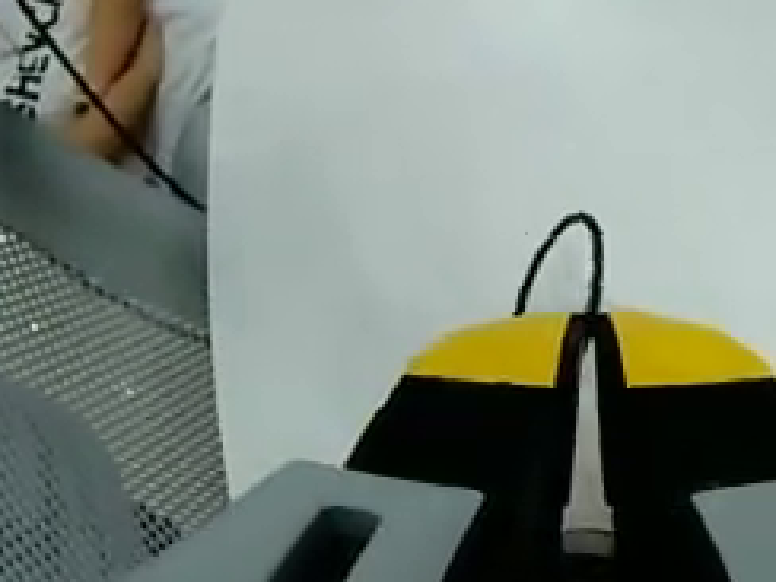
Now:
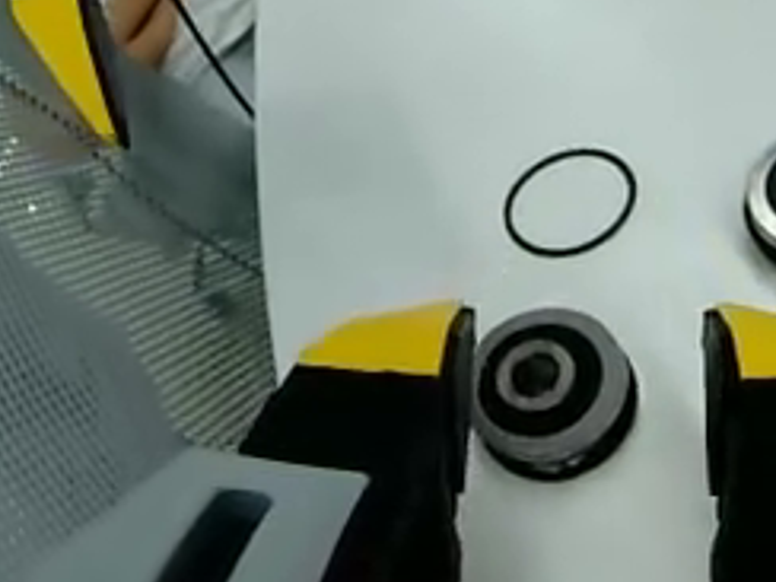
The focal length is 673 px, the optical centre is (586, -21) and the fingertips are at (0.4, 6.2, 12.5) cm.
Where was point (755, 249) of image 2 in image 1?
out of view
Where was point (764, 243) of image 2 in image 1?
out of view
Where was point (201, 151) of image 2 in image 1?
[132, 236]
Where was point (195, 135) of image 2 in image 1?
[117, 219]
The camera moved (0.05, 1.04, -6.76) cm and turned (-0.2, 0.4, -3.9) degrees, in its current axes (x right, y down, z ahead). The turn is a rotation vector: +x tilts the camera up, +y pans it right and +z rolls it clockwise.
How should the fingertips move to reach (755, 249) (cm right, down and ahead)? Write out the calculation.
Same point in image 1: out of view, so can't triangulate
Depth by eye: about 17.3 cm
Right of the camera: about 4.7 cm
Down from the camera: about 7.5 cm
From the fingertips = (right, down, depth) - fingertips = (4.7, 7.5, 17.3) - (0.4, 6.2, 12.5) = (4.3, 1.3, 4.8) cm
Would the fingertips close on that exact spot? no
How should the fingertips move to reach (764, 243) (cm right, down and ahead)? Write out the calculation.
Same point in image 1: out of view, so can't triangulate
Depth by eye: about 16.1 cm
Right of the camera: about 4.6 cm
Down from the camera: about 6.9 cm
From the fingertips = (right, down, depth) - fingertips = (4.6, 6.9, 16.1) - (0.4, 6.2, 12.5) = (4.2, 0.7, 3.6) cm
Would the fingertips close on that exact spot? no
